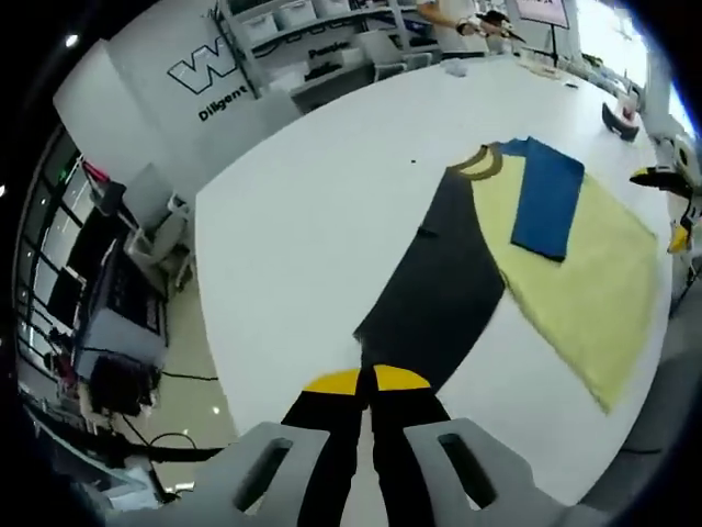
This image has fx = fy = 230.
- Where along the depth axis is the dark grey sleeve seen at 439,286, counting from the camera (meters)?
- The camera is 0.261 meters from the dark grey sleeve seen at 439,286.
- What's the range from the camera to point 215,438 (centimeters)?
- That's 88.8 centimeters.
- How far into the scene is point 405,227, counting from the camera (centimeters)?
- The depth is 32.7 centimeters.
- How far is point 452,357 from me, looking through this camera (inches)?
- 8.5 inches or so.
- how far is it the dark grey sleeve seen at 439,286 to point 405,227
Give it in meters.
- Estimated: 0.105 meters.
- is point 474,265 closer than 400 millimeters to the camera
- yep
